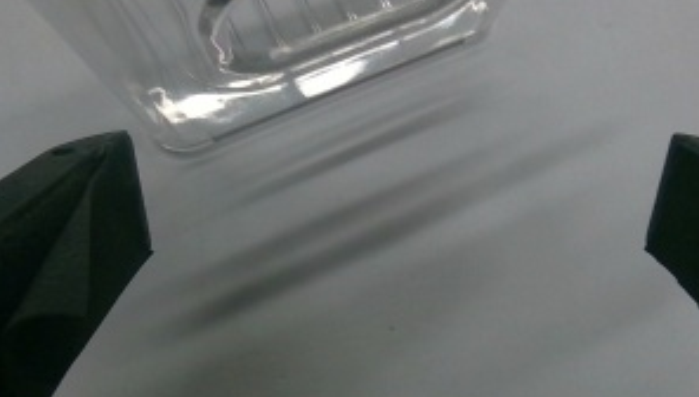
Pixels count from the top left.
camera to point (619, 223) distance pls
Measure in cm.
13.2 cm
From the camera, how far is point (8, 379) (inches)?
2.3 in
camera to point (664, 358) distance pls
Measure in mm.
124 mm
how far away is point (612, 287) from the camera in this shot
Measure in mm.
128 mm
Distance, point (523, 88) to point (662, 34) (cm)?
5.0 cm
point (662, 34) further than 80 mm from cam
yes
